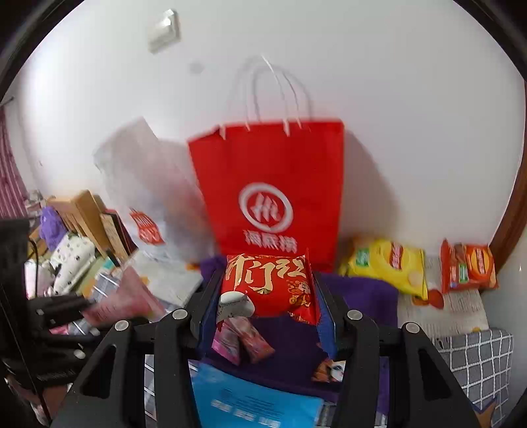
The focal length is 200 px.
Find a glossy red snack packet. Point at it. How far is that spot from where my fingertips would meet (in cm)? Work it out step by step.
Where the fingertips would meet: pixel (270, 280), depth ≈ 12.9 cm
Glossy red snack packet: pixel (268, 283), depth ≈ 10.2 cm
Ahead = object depth − fingertip depth = 10.2 − 12.9 = -2.7 cm
Right of the fingertips ≈ -0.1 cm
Down from the fingertips ≈ -0.6 cm
Total distance = √(ahead² + right² + down²) = √((-2.7)² + (-0.1)² + (-0.6)²) = 2.8 cm
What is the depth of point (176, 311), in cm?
7.6
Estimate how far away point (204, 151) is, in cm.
28.1
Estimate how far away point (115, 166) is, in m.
0.271
